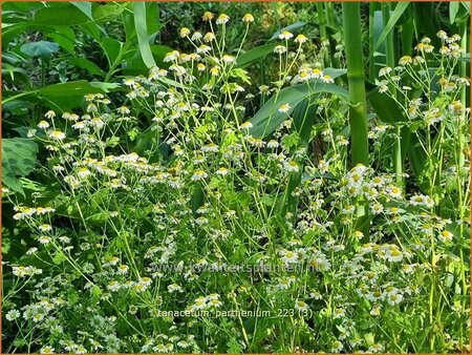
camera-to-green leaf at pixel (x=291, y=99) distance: 1.82 m
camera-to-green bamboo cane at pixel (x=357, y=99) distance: 1.84 m
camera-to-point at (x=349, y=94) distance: 1.84 m
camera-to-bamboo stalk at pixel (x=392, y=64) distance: 2.04 m
